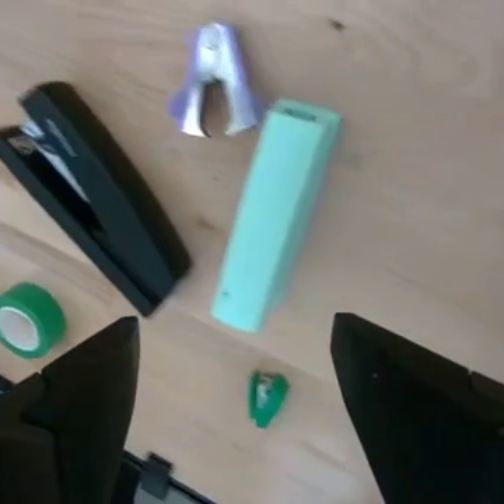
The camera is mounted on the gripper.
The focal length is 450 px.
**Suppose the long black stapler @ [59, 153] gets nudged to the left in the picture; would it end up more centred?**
no

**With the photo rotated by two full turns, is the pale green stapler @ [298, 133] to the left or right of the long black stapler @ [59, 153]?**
right

